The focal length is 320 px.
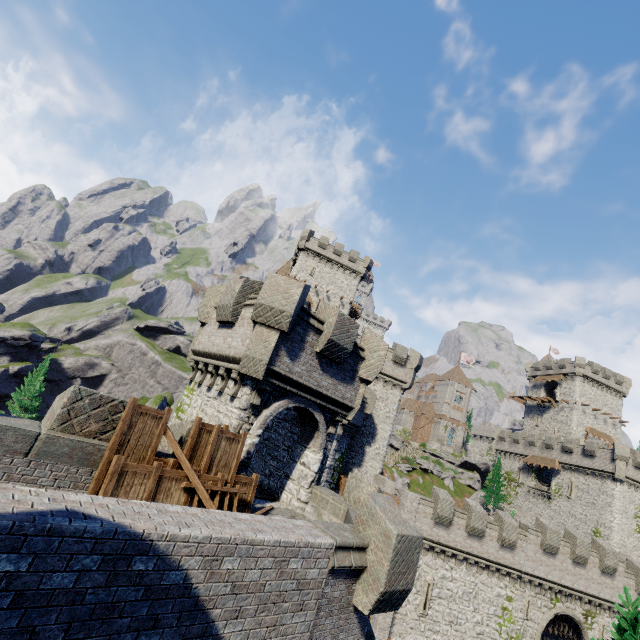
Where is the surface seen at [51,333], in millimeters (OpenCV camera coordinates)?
(-54277, 2729, 64688)

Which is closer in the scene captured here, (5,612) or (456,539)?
(5,612)

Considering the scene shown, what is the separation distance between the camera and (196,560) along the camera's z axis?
4.98 metres

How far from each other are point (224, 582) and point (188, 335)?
7696 centimetres

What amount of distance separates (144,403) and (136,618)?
2882 cm

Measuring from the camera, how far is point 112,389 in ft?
204

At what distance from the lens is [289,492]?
41.2 feet

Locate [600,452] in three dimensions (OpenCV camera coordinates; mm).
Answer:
(36514, 17248, 41656)

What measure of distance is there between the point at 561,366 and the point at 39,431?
7097 cm

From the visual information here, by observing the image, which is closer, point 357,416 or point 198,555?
point 198,555

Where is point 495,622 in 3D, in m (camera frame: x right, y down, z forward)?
(13.35, 23.01, 24.34)

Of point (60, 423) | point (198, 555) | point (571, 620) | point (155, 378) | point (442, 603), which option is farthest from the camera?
point (155, 378)

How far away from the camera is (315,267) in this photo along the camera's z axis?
155 feet

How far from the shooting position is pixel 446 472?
60.2 meters

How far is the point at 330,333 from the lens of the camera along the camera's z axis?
11984mm

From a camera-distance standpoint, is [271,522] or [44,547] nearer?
[44,547]

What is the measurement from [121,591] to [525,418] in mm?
72294

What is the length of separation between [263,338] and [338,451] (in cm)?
1986

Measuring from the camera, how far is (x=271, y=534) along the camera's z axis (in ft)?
19.7

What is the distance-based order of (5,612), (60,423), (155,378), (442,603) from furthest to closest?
(155,378) → (442,603) → (60,423) → (5,612)

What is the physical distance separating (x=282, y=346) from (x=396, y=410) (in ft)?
81.8

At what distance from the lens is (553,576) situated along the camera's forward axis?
25.7 m

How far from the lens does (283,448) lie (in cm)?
1400
